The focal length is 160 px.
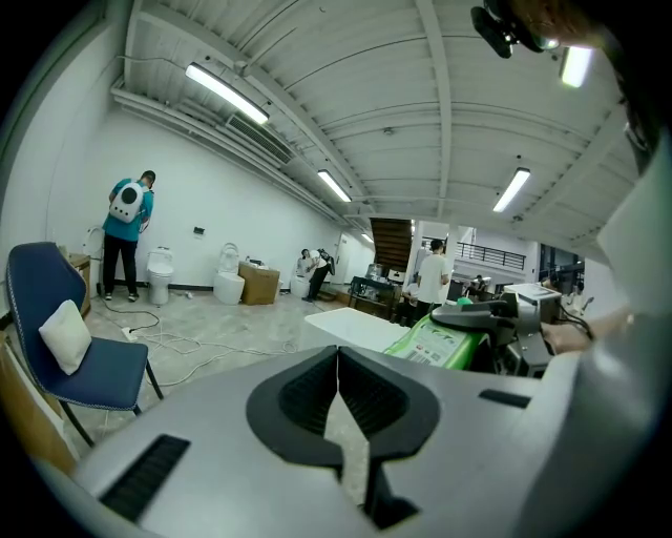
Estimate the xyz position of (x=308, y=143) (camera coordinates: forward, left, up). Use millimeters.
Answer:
(2337, 472, 2197)

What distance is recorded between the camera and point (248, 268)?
2.608m

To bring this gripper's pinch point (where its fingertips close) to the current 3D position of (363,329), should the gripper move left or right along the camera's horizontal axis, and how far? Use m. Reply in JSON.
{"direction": "right", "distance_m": 0.274}

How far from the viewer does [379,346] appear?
1.365 meters

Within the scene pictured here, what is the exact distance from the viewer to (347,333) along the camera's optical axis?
1550 millimetres

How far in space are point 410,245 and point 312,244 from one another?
3.124 metres

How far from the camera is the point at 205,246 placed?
2.411 meters

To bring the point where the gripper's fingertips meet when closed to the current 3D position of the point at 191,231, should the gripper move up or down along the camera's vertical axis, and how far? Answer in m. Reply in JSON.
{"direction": "up", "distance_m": 0.696}

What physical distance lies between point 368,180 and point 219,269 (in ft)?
11.229

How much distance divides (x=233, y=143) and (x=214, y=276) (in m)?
2.317

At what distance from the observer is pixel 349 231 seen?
6254mm

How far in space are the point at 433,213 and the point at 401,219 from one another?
855 mm

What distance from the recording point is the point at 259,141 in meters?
2.066

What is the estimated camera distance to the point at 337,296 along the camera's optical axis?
4.640 m

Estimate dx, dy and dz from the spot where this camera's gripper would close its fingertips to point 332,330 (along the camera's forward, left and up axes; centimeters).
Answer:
(126.2, 3.4, -50.1)

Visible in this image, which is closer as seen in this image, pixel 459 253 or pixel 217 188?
pixel 217 188

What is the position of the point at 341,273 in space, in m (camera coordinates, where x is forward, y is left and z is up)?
(6.429, -0.268, -0.197)

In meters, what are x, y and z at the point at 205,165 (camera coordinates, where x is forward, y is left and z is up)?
(2.033, 2.285, 1.823)

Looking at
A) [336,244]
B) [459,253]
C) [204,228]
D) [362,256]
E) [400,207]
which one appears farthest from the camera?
[459,253]

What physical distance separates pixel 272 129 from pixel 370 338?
3.213 meters

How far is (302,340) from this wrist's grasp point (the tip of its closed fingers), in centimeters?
106.9

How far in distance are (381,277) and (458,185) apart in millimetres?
3083

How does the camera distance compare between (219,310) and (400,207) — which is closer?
(219,310)

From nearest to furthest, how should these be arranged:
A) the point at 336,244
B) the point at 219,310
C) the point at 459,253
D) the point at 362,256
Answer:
the point at 219,310
the point at 336,244
the point at 362,256
the point at 459,253

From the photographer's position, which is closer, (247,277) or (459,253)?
(247,277)

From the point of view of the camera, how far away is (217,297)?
93.07 inches

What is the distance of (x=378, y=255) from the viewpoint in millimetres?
5800
